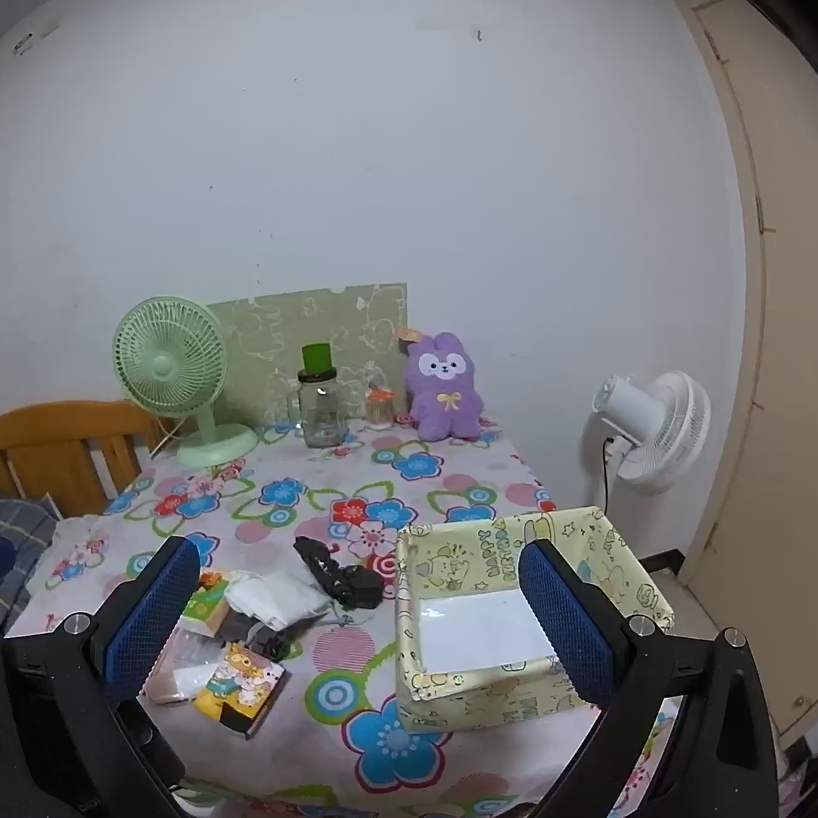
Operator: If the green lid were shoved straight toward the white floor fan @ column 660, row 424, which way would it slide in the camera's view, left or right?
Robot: right
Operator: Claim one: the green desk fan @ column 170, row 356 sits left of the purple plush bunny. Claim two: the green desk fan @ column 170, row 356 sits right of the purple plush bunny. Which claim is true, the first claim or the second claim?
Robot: the first claim
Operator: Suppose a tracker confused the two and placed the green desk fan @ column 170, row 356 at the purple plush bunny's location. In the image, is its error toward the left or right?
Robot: right
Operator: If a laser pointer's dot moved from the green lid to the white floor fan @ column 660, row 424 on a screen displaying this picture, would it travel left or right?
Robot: right
